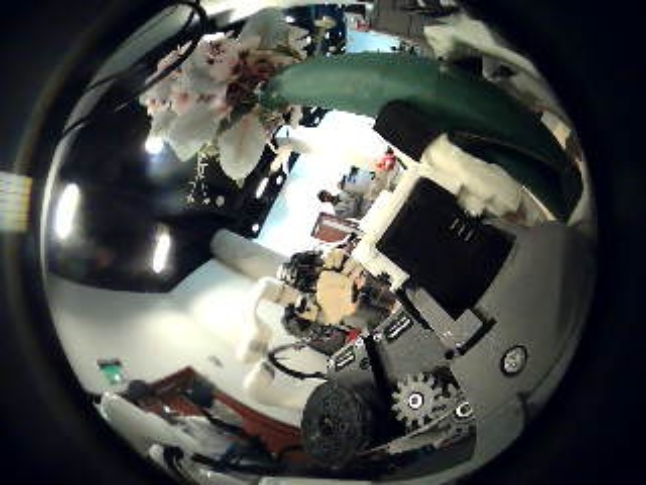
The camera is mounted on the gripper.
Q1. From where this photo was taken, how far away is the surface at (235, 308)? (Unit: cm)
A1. About 228.3 cm from the camera.

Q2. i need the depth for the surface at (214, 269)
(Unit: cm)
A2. Its depth is about 294.5 cm.

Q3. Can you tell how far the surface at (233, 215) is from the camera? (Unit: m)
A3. Around 3.428 m.

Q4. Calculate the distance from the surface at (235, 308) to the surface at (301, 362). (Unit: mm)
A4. ~1423 mm

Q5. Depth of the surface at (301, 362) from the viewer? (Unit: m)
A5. Roughly 1.773 m from the viewpoint.

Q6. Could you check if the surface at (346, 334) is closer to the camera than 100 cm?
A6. no

